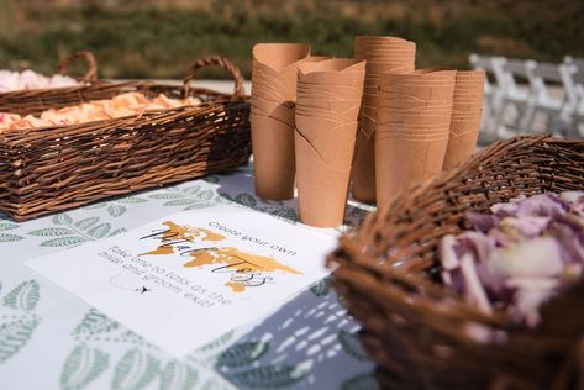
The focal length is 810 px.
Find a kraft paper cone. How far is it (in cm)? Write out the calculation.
Location: (326, 137)
Opposite edges: (319, 226), (332, 59)
Span in pixels = √((332 − 319)² + (226 − 59)²) = 168 px
Physical span ≈ 17.1 cm
Depth = focal length × physical span / span in pixels = 810 × 17.1 / 168 = 82.4 cm
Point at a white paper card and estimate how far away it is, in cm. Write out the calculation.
Location: (193, 273)
Opposite edges: (32, 268), (324, 258)
Span in pixels = √((324 − 32)² + (268 − 258)²) = 292 px
Physical span ≈ 27.5 cm
Depth = focal length × physical span / span in pixels = 810 × 27.5 / 292 = 76.3 cm
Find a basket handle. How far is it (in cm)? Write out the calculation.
Location: (221, 64)
Opposite edges: (188, 70), (242, 78)
Span in pixels = √((242 − 188)² + (78 − 70)²) = 55 px
Physical span ≈ 7.1 cm
Depth = focal length × physical span / span in pixels = 810 × 7.1 / 55 = 104.6 cm
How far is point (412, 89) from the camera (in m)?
0.80
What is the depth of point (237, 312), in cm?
70.6
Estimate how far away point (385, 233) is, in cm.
62.9
